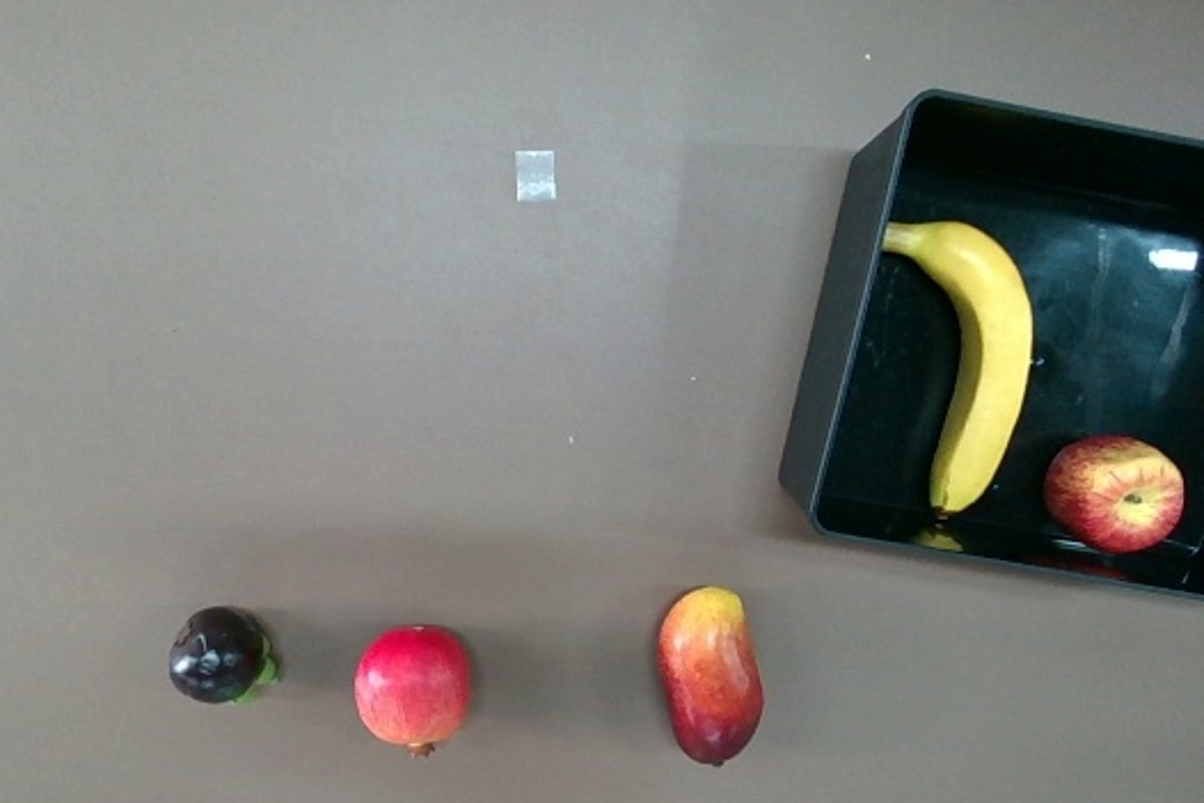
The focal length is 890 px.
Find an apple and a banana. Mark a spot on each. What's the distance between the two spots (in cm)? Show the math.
Apple: pixel (1111, 488), depth ≈ 53.6 cm
Banana: pixel (957, 255), depth ≈ 53.6 cm
Gap in the image plane ≈ 17.0 cm
Depth gap = 53.6 − 53.6 = 0.0 cm
Distance = √(gap in the image plane² + depth gap²) = √(17.0² + 0.0²) = 17.0 cm
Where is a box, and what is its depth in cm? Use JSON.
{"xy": [1115, 220], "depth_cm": 56.4}
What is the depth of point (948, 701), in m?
0.63
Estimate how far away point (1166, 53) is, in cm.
54.3
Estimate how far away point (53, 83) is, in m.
0.54
